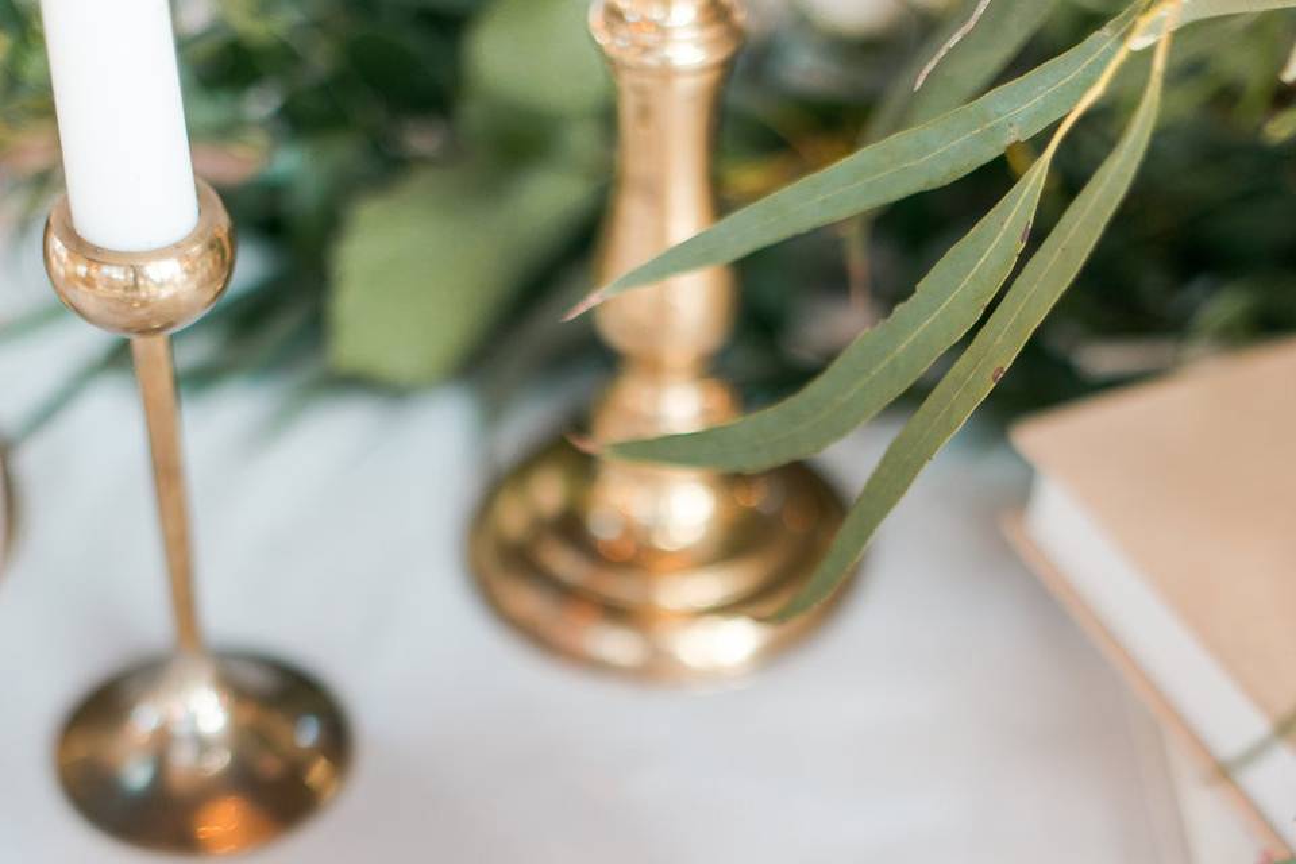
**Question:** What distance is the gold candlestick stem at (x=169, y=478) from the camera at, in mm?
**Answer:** 425 mm

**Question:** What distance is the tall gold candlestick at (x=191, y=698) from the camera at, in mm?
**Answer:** 457 mm

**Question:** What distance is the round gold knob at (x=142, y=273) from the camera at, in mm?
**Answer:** 383 mm

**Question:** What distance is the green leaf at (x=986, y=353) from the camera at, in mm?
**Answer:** 369 mm

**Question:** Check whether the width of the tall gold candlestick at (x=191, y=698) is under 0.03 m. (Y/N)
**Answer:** N

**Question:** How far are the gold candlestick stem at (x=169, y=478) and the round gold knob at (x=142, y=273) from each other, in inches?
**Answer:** 2 in

